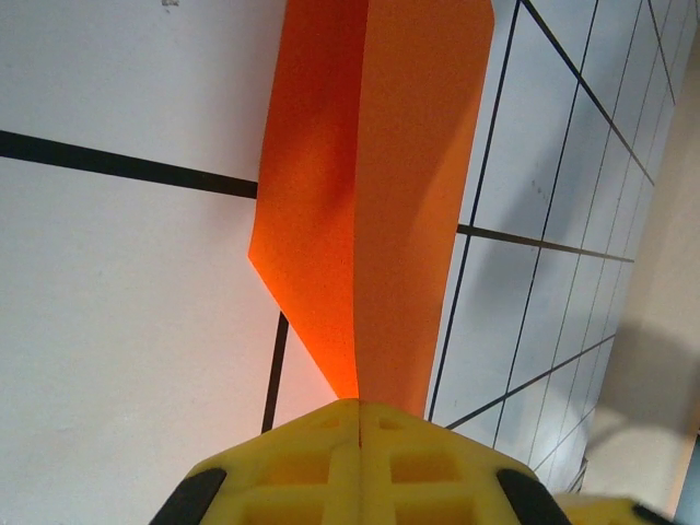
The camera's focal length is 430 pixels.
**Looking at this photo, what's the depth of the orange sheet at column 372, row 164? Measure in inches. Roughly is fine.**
around 5 inches

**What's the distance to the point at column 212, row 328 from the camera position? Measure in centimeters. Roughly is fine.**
around 10 centimeters

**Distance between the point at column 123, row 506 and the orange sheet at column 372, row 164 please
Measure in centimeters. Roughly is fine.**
around 10 centimeters

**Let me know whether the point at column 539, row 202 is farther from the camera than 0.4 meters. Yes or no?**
no

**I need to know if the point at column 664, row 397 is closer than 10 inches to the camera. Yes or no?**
no

